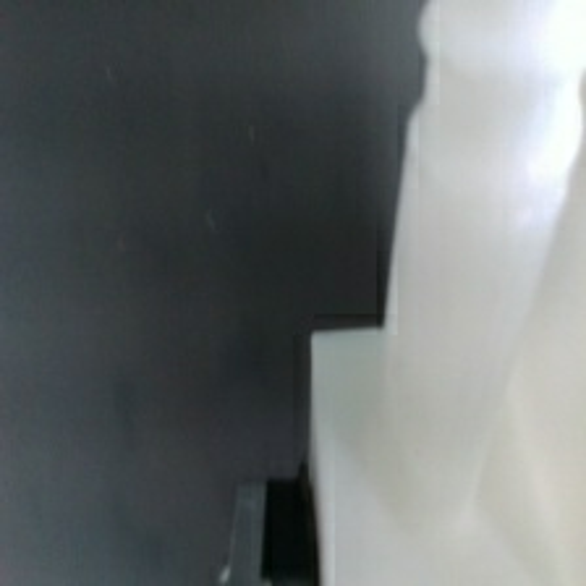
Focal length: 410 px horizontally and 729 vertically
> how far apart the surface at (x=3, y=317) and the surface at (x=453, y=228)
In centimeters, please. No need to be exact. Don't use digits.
Fourteen centimetres.
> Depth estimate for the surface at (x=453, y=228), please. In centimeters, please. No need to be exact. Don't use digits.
Thirteen centimetres.
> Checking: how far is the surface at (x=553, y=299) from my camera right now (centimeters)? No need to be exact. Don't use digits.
Fourteen centimetres.
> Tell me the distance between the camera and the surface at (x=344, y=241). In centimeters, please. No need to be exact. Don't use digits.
Fourteen centimetres.
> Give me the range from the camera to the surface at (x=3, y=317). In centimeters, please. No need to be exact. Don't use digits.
Thirteen centimetres.
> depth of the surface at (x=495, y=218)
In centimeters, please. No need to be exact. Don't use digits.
Thirteen centimetres.
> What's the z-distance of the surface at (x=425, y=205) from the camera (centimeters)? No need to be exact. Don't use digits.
Thirteen centimetres.
